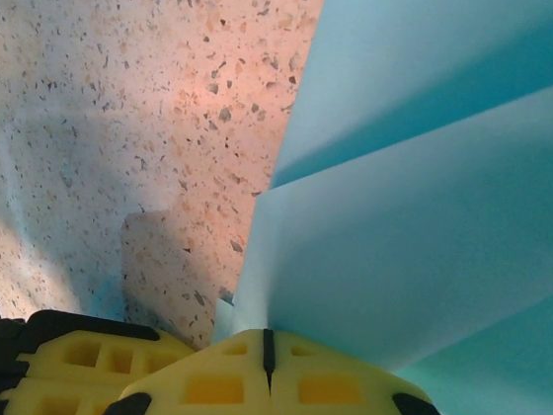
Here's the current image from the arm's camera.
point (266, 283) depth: 96 millimetres
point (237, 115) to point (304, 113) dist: 19 millimetres
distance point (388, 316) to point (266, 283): 31 millimetres
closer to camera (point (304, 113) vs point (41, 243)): Point (304, 113)
